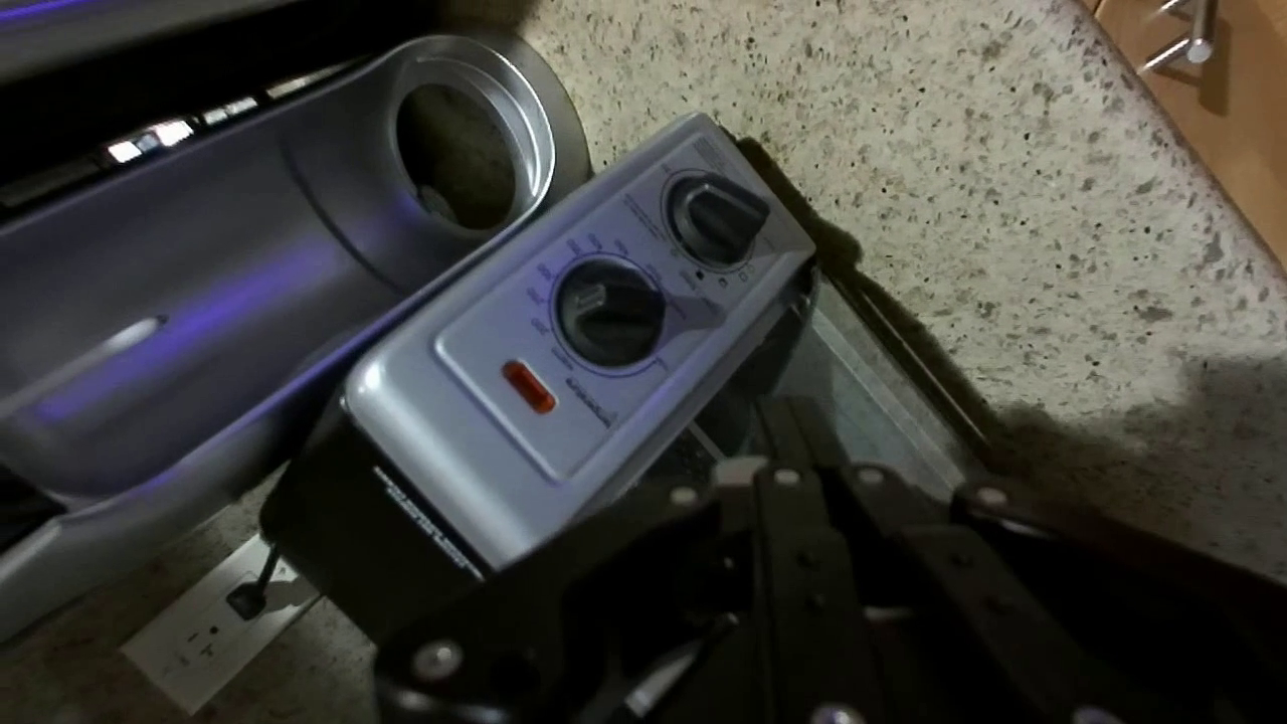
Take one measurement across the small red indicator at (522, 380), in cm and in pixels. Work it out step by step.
True span ≈ 2.1 cm
Endpoints: (507, 362), (550, 411)
Span in the image = √((550 − 507)² + (411 − 362)²) = 65 px
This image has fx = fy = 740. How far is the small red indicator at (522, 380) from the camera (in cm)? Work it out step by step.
Distance = focal length × true span / span in the image = 740 × 2.1 / 65 = 23.9 cm
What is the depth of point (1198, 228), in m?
0.27
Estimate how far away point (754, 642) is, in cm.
9.0
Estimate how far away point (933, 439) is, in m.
0.33
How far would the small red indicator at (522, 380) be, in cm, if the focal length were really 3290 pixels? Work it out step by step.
Distance = focal length × true span / span in the image = 3290 × 2.1 / 65 = 106.3 cm
